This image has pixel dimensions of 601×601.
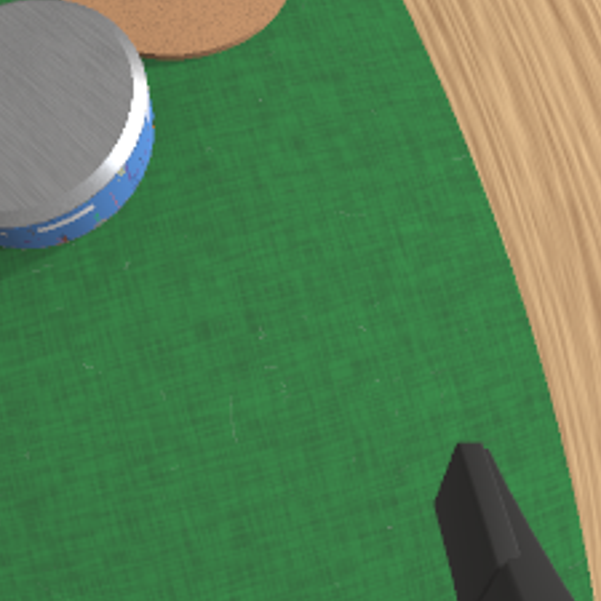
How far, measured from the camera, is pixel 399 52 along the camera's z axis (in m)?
0.249

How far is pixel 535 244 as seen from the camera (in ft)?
0.797

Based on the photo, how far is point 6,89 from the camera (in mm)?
190

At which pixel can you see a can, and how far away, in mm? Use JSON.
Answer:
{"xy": [30, 124], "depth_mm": 189}

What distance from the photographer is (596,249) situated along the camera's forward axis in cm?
24.7

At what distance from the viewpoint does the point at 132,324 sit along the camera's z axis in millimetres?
217

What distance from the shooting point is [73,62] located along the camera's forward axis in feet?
0.638

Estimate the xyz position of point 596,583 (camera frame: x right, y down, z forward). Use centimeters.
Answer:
(11.8, 10.6, 22.4)

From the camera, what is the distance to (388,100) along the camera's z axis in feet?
0.803

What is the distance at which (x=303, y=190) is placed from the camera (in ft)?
0.766
